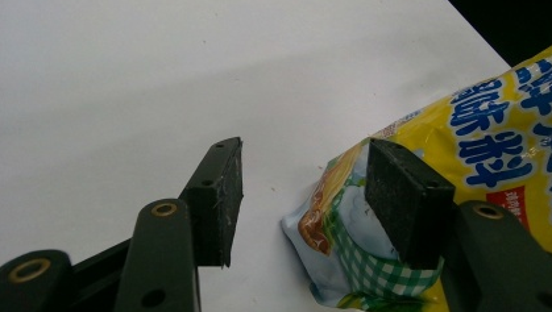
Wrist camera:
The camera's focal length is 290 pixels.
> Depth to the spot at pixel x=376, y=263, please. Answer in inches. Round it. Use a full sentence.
The spot at pixel x=376, y=263 appears at a camera distance of 5 in.
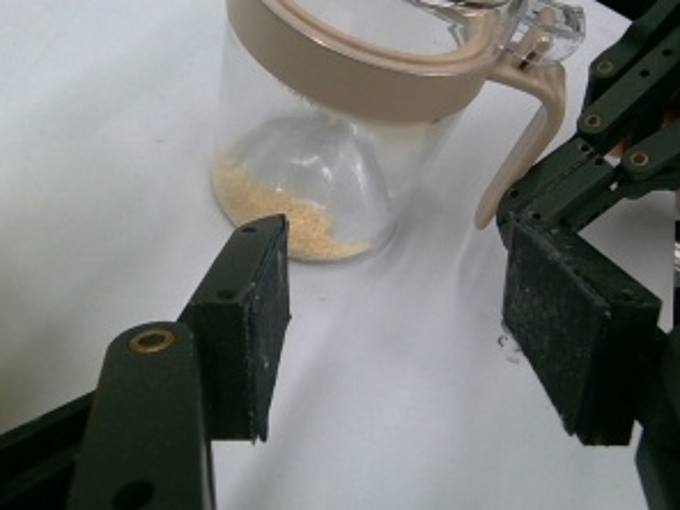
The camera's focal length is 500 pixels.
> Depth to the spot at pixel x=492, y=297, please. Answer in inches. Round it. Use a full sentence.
The spot at pixel x=492, y=297 appears at a camera distance of 8 in.
